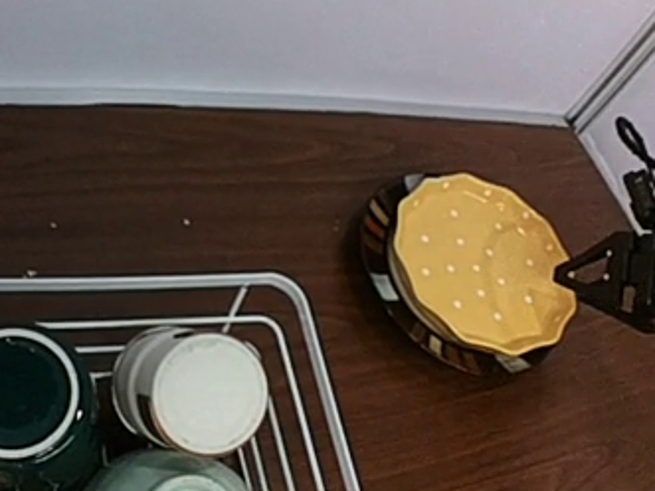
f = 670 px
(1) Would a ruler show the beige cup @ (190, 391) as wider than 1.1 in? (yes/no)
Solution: Yes.
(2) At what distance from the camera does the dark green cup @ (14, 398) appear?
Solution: 12.1 in.
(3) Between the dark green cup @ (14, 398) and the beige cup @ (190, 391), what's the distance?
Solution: 3.6 in.
